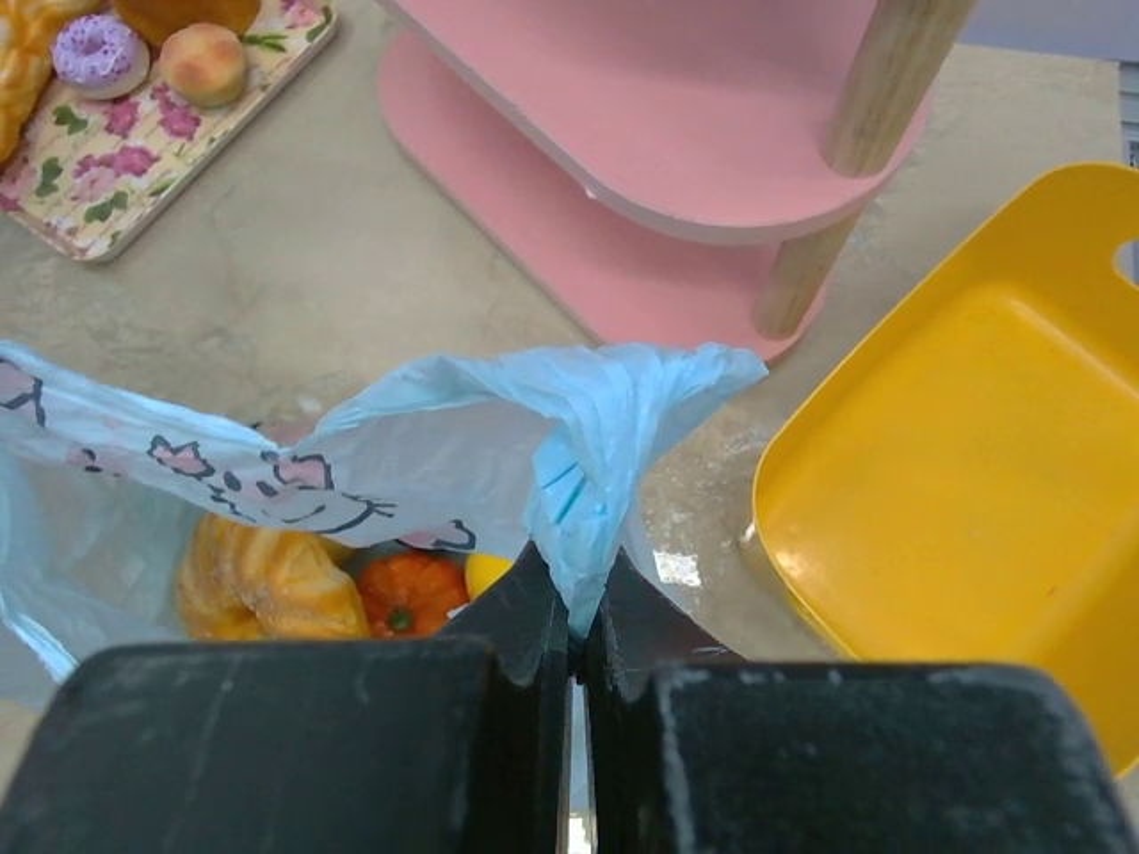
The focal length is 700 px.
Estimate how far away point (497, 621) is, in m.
0.085
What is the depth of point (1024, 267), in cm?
45.8
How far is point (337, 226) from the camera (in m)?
0.526
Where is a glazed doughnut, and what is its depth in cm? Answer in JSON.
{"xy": [251, 582], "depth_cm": 36.1}
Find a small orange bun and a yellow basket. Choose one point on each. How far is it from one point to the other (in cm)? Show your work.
Small orange bun: at (203, 54), depth ≈ 53.0 cm
Yellow basket: at (947, 499), depth ≈ 44.2 cm
Difference in the image plane ≈ 62.0 cm
Depth difference = 53.0 - 44.2 = 8.8 cm
Total distance = √(difference in the image plane² + depth difference²) = √(62.0² + 8.8²) = 62.6 cm
